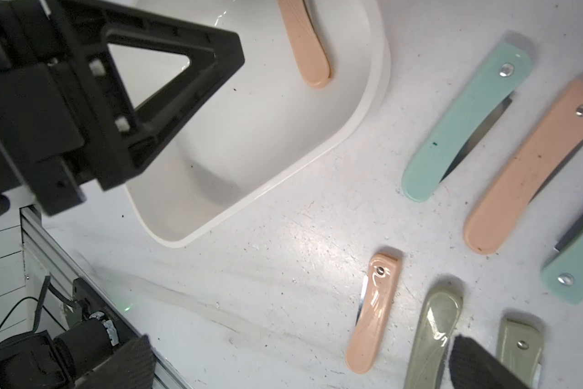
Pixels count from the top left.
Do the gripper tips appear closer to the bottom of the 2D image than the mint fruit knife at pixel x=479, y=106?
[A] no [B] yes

[B]

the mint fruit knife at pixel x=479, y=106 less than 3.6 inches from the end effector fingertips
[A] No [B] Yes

[A]

